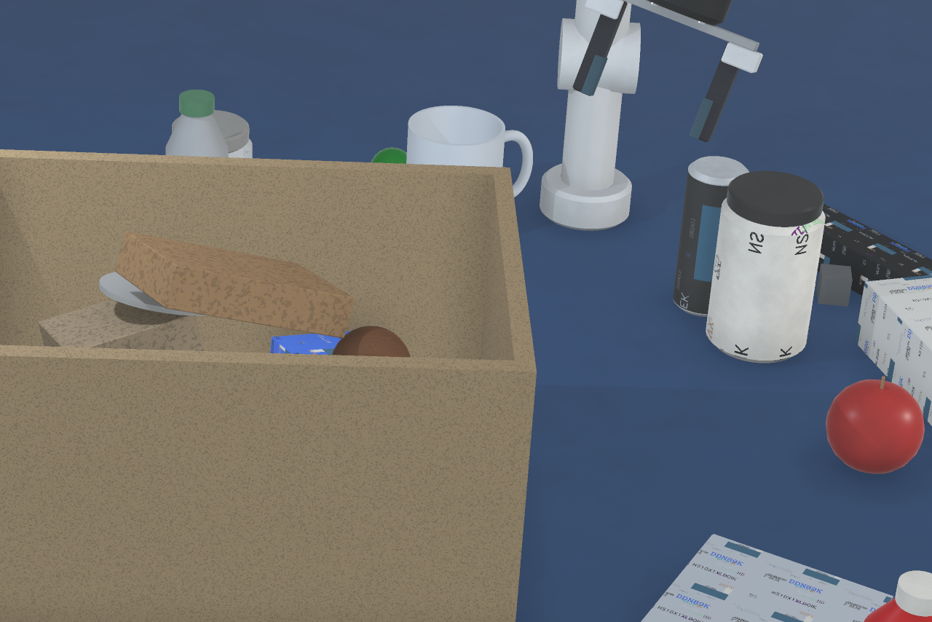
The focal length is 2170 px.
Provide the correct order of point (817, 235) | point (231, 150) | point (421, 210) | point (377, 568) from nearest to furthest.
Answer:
point (377, 568) → point (421, 210) → point (817, 235) → point (231, 150)

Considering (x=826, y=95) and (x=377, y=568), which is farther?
(x=826, y=95)

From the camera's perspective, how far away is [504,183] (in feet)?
5.26

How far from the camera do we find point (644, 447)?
1.71 metres

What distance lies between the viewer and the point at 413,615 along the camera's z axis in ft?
4.77

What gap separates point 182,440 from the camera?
1381 millimetres

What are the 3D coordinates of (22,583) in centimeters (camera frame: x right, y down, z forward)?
(-29.3, 17.9, 143.0)

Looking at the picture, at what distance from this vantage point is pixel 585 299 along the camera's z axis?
1915 mm

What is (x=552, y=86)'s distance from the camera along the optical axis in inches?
91.77

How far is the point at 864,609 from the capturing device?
149.8 cm

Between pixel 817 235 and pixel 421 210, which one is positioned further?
pixel 817 235

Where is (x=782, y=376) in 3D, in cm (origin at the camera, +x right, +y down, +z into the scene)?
(26.5, 5.5, 181.6)

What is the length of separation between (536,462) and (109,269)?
359 mm

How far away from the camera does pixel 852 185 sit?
215.5 cm

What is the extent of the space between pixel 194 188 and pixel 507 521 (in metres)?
0.38

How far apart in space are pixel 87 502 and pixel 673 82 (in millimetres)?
1130

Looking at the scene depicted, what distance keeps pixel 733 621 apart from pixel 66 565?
450 mm

